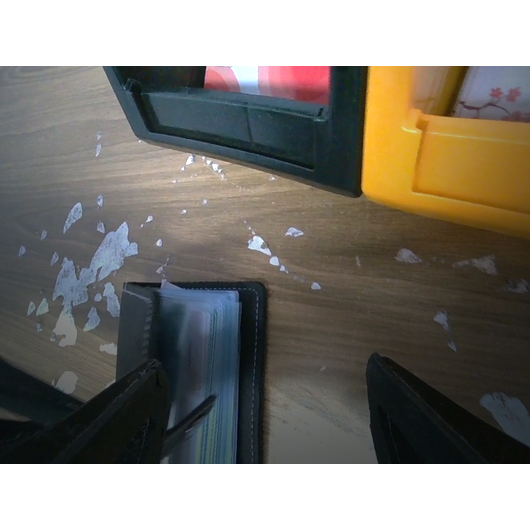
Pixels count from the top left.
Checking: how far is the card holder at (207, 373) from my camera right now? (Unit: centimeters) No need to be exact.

14

